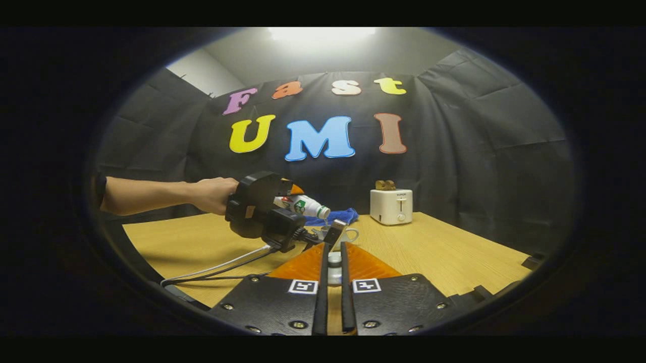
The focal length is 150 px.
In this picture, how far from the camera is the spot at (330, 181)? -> 79.1 cm
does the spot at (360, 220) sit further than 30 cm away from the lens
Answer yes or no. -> yes
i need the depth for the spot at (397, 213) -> 53.3 cm
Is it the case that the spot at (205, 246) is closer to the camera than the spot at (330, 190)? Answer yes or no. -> yes
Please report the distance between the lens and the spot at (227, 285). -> 16.1 cm
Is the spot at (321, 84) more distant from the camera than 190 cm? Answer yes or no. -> no
